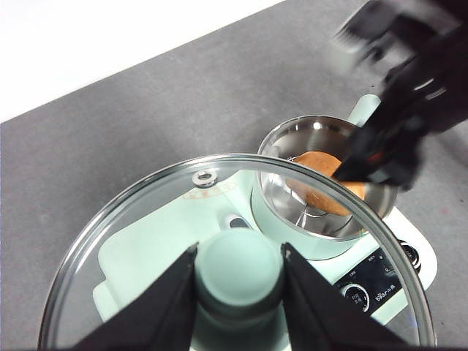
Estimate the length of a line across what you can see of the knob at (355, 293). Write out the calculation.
Actual size ≈ 3.3 cm
Endpoints: (345, 285), (369, 304)
Size in the image = √((369 − 345)² + (304 − 285)²) = 31 px
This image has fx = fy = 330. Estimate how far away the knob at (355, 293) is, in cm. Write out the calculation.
Distance = focal length × actual size ÷ size in the image = 330 × 3.3 ÷ 31 = 35.1 cm
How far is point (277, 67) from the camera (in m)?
0.642
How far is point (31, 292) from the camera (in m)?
0.429
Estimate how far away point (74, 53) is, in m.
0.529
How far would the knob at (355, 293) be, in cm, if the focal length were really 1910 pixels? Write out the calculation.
Distance = focal length × actual size ÷ size in the image = 1910 × 3.3 ÷ 31 = 203.3 cm
